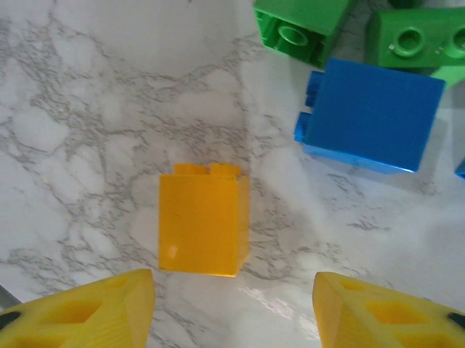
Operator: If the orange-yellow brick @ (204,203) slid steadily leftward across the picture while the blue four-stud lego @ (370,121) stayed put, would their side-to-side gap shrink at first?
Robot: no
Operator: To correct an aim that landed on the blue four-stud lego @ (370,121) when the orange-yellow brick @ (204,203) was the target, which way in the image should it move, left or right?
Robot: left
Operator: Which of the blue four-stud lego @ (370,121) or the orange-yellow brick @ (204,203) has the larger y coordinate if y increases upward in the image?
Robot: the blue four-stud lego
